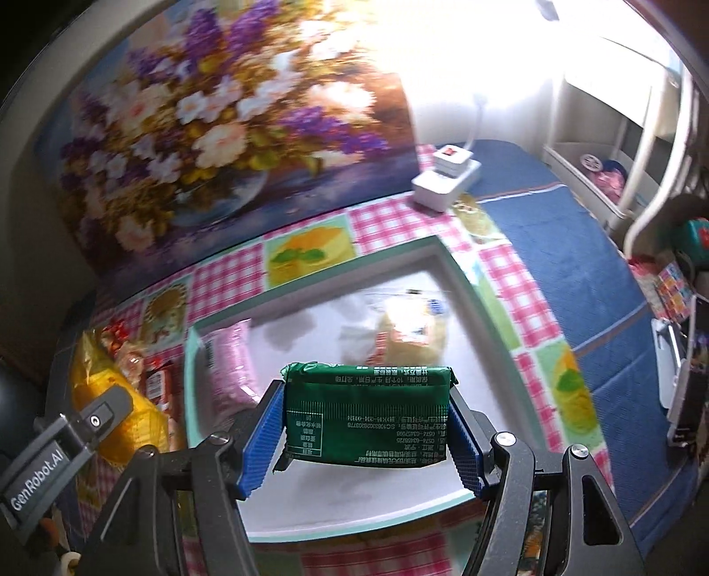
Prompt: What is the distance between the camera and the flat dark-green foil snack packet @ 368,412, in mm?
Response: Roughly 98 mm.

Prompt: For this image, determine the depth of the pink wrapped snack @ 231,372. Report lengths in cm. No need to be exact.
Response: Approximately 22 cm.

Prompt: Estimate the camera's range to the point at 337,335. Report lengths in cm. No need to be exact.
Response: Maybe 26 cm.

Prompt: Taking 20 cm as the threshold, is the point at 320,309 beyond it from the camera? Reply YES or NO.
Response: YES.

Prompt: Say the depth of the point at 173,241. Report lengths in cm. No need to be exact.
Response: Approximately 34 cm.

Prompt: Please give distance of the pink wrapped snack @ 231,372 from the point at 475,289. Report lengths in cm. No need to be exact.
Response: About 23 cm.

